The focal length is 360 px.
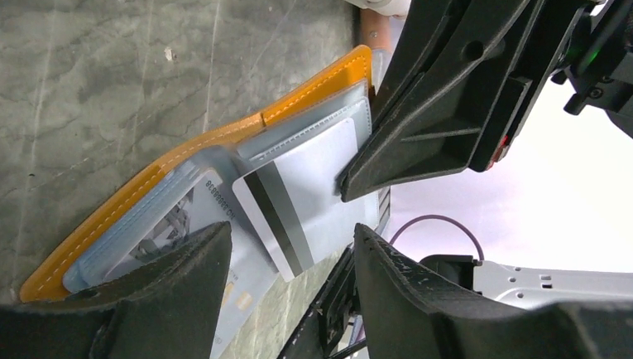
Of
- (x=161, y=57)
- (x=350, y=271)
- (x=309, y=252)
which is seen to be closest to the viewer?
(x=161, y=57)

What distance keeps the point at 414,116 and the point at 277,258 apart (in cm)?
8.8

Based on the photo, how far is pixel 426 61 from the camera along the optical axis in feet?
0.529

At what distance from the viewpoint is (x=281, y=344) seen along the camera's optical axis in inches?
11.16

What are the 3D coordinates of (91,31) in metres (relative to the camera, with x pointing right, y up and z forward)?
(-0.075, 0.049, 0.117)

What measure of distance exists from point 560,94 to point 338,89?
0.552m

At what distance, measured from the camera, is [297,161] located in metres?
0.138

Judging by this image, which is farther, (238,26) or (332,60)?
(332,60)

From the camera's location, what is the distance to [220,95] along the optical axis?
0.607ft

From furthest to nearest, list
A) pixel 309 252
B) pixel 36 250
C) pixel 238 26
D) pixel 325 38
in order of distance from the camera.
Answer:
pixel 325 38 > pixel 238 26 > pixel 309 252 > pixel 36 250

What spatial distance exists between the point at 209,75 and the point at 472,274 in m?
0.340

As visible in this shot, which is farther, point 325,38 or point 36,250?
point 325,38

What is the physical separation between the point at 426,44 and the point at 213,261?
128 millimetres

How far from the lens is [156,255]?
12.1cm

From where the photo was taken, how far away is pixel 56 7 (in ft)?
0.347

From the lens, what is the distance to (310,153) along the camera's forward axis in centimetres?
14.1

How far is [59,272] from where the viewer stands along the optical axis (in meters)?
0.106

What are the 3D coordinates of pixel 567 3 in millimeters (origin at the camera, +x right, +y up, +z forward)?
(109, 76, 159)

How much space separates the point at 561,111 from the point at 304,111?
57.0 centimetres

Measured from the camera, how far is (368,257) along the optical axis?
10.8 centimetres

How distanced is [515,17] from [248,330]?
0.732ft

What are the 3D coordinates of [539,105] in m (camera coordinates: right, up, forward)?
(0.347, 0.115, 0.567)
